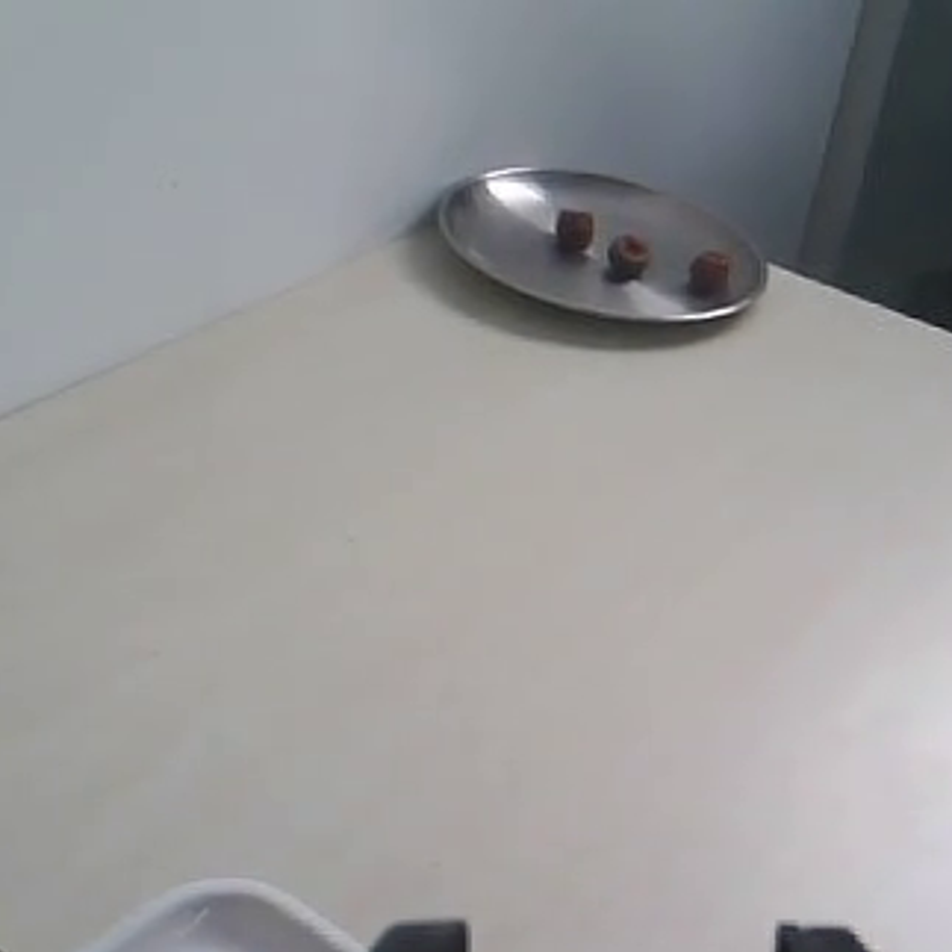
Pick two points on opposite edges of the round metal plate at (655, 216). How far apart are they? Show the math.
True span: about 21.0 cm
Edges: (436, 203), (761, 291)
Apparent span = sqrt((761 - 436)^2 + (291 - 203)^2) = 337 px
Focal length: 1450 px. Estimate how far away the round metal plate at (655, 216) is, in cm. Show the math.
Distance = focal length * true span / apparent span = 1450 * 21.0 / 337 = 90.4 cm
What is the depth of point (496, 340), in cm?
79.1
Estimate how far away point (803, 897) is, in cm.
49.6
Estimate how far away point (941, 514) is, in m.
0.71
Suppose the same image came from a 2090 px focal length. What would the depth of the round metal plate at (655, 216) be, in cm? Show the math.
Distance = focal length * true span / apparent span = 2090 * 21.0 / 337 = 130.2 cm
